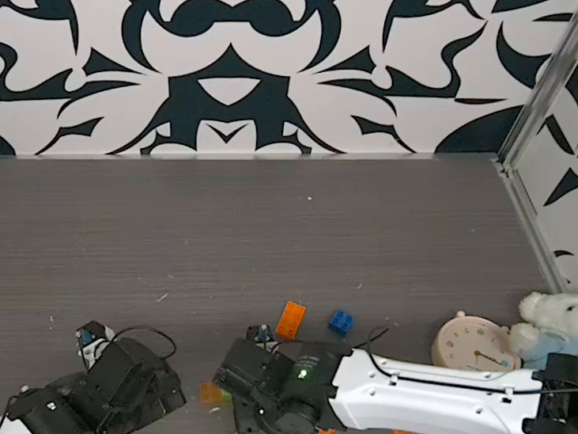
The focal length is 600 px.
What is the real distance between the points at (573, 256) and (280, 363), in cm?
73.2
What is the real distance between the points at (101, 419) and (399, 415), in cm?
29.5
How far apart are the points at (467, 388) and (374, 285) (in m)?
0.544
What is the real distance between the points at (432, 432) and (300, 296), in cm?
49.9
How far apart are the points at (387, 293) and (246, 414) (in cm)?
40.1
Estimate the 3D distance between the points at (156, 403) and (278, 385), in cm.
17.2
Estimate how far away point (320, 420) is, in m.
0.593
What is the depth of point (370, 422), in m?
0.563
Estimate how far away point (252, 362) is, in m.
0.657
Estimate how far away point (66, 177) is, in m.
1.239
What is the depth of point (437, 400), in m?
0.512
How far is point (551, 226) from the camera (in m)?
1.165
